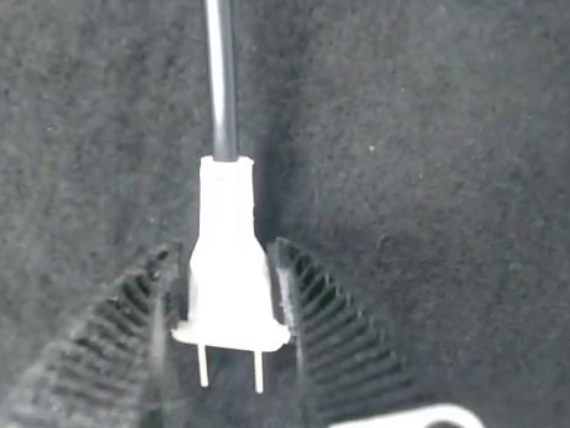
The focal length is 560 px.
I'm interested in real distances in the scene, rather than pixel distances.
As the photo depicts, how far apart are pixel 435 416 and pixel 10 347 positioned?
0.099 meters

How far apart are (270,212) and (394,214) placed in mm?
29

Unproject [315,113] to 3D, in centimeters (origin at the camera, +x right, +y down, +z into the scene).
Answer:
(0.7, -2.3, 13.0)

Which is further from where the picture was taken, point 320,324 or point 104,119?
point 104,119

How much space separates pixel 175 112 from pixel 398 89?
0.171 ft

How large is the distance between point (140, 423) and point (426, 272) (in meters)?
0.078

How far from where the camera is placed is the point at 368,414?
0.276ft

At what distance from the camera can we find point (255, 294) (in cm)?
11.4

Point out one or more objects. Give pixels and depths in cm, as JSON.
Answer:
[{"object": "black table", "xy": [475, 81], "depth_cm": 13.1}, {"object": "two-prong plug", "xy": [229, 292], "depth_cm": 11.3}]

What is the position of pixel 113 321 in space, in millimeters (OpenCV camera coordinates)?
(-30, 19, 98)

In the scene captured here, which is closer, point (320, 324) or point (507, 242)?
point (320, 324)

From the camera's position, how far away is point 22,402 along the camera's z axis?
0.082 meters

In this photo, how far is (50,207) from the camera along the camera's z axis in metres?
0.128

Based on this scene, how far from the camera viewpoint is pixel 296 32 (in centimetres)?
12.8

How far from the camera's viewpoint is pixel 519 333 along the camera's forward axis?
139 millimetres

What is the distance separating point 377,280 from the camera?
0.135 m

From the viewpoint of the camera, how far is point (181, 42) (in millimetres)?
126
